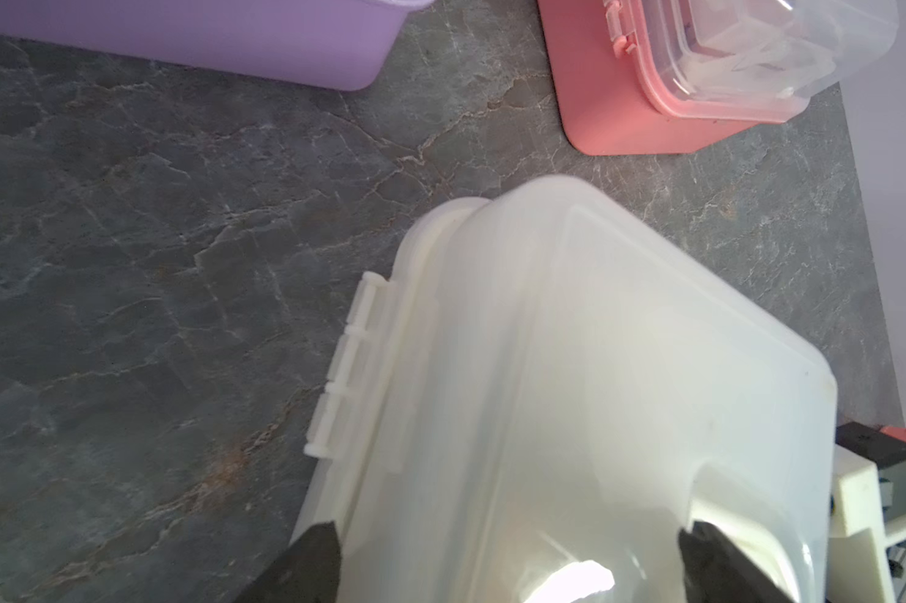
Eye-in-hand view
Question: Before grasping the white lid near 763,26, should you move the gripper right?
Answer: Yes

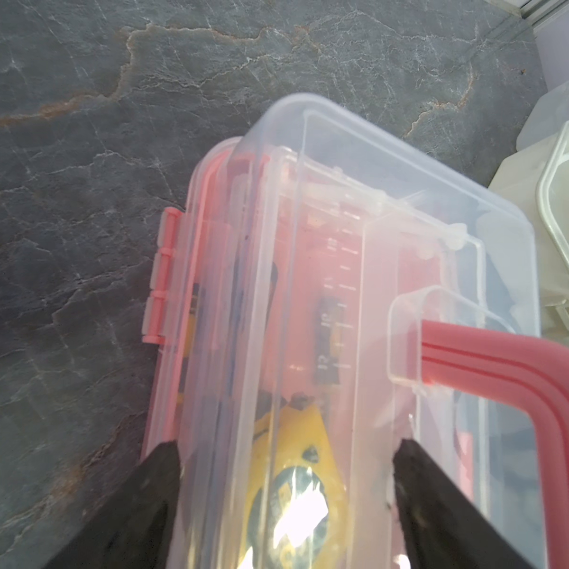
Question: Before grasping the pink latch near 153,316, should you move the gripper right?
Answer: No

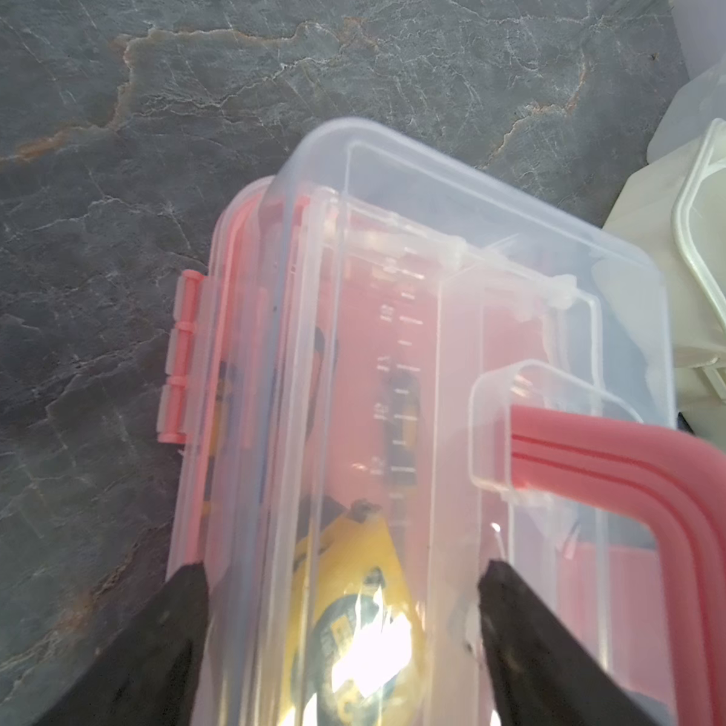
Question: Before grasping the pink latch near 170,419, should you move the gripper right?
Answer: No

